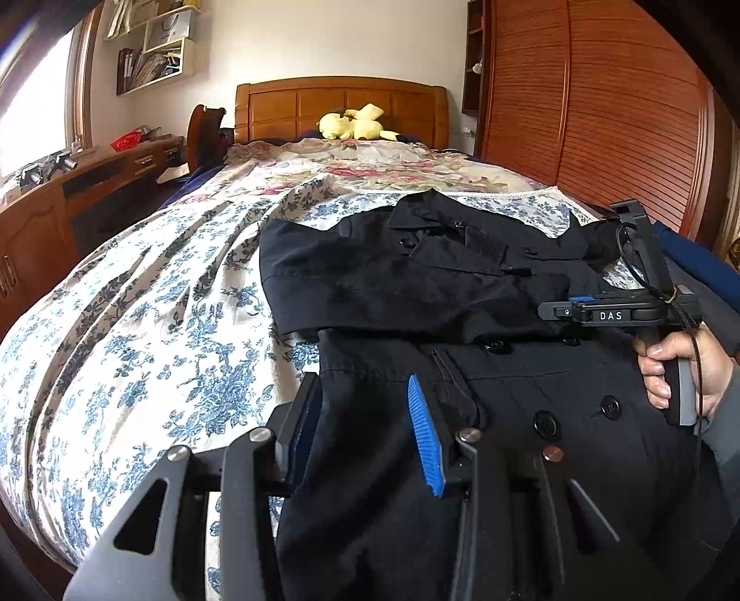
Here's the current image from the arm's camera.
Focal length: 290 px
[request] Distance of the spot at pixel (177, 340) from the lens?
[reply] 0.244 m
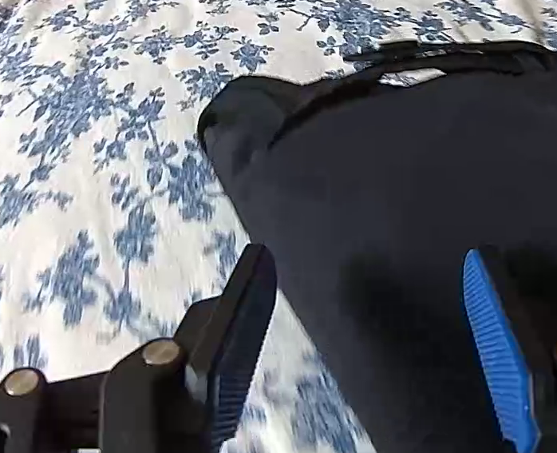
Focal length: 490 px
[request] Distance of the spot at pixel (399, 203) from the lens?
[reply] 0.153 m
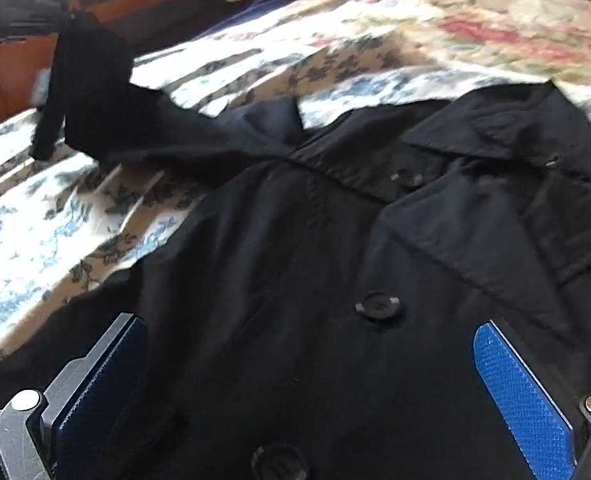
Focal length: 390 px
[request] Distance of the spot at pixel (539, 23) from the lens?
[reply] 0.850 m
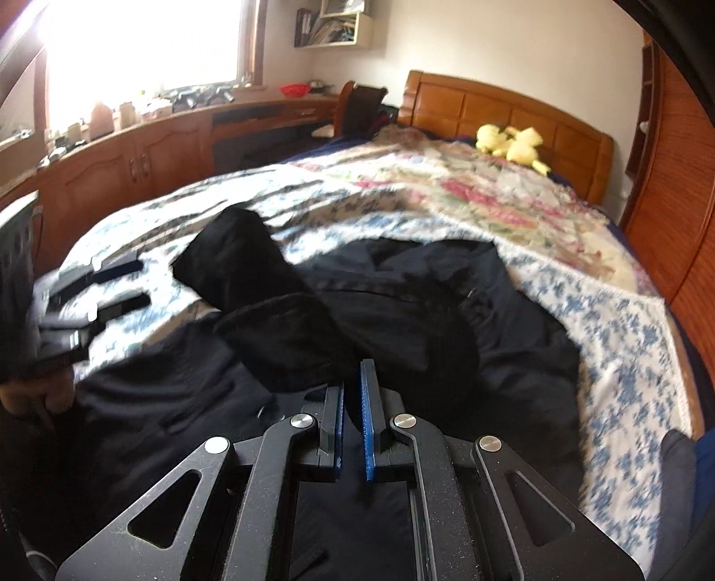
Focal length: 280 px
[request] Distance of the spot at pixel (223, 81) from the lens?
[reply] 1.299 m
